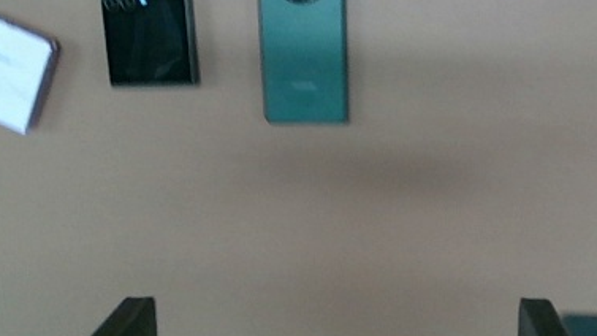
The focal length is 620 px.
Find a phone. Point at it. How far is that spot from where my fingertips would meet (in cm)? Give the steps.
Where the fingertips would meet: at (338, 313), depth ≈ 16.4 cm
Phone: at (148, 19), depth ≈ 50.7 cm
Forward = object depth − fingertip depth = 50.7 − 16.4 = 34.3 cm
Right of the fingertips ≈ -17.9 cm
Down from the fingertips ≈ -11.3 cm
Total distance = √(forward² + right² + down²) = √(34.3² + (-17.9)² + (-11.3)²) = 40.3 cm
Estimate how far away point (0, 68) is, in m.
0.517
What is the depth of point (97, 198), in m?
0.553
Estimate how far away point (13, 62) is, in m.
0.515
